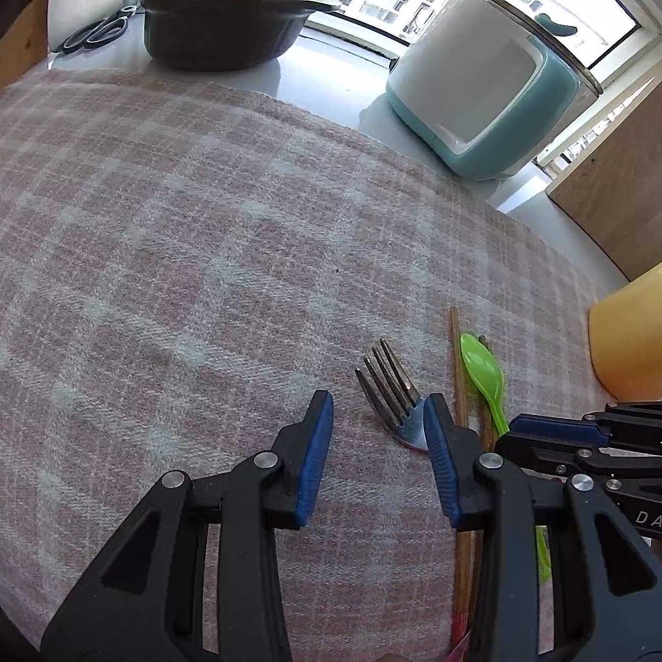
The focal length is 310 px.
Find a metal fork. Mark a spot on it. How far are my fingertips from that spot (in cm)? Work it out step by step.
Where the fingertips would meet: pixel (376, 403), depth ≈ 13.1 cm
Metal fork: pixel (402, 414), depth ≈ 13.3 cm
Ahead = object depth - fingertip depth = 13.3 - 13.1 = 0.2 cm
Right of the fingertips ≈ 1.1 cm
Down from the fingertips ≈ 0.6 cm
Distance = sqrt(ahead^2 + right^2 + down^2) = sqrt(0.2^2 + 1.1^2 + 0.6^2) = 1.3 cm
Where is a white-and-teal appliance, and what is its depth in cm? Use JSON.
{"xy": [487, 86], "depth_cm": 17.0}
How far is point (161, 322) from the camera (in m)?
0.104
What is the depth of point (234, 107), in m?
0.160
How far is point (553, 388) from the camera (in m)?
0.200
